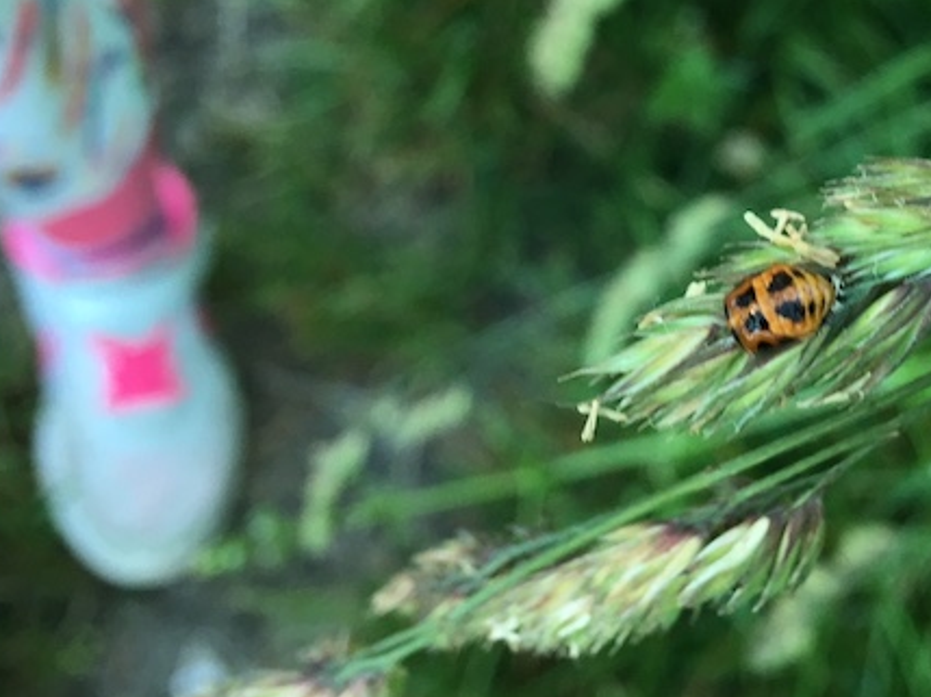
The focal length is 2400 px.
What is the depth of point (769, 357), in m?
0.14
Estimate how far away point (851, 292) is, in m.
0.14
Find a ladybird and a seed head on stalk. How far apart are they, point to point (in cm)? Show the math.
Ladybird: at (780, 307), depth ≈ 13.6 cm
Seed head on stalk: at (602, 583), depth ≈ 14.3 cm
Offset in the image plane ≈ 2.0 cm
Depth offset = 14.3 - 13.6 = 0.7 cm
Total distance = sqrt(offset in the image plane^2 + depth offset^2) = sqrt(2.0^2 + 0.7^2) = 2.1 cm
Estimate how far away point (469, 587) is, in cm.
15.2
